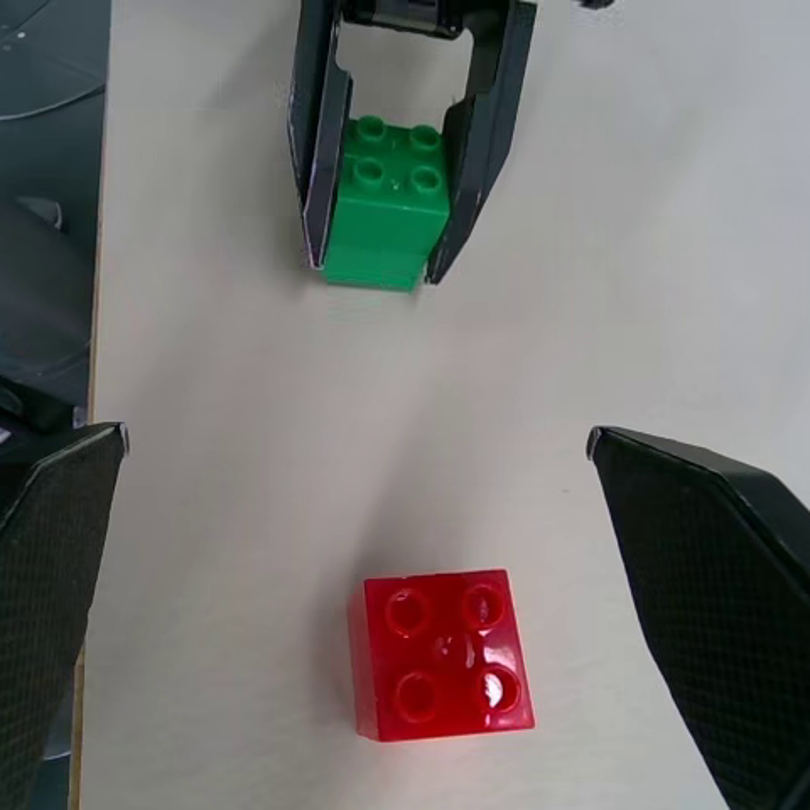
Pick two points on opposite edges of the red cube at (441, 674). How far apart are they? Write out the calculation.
True size ≈ 3.0 cm
Endpoints: (435, 575), (446, 736)
Size in pixels = √((446 - 435)² + (736 - 575)²) = 161 px
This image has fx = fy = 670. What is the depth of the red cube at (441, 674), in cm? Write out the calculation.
Distance from the camera = focal length · true size / size in pixels = 670 · 3.0 / 161 = 12.5 cm
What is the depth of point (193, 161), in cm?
22.3
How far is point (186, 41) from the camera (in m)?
0.250
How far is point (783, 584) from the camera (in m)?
0.062
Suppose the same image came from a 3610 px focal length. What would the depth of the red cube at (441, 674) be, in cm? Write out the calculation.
Distance from the camera = focal length · true size / size in pixels = 3610 · 3.0 / 161 = 67.3 cm
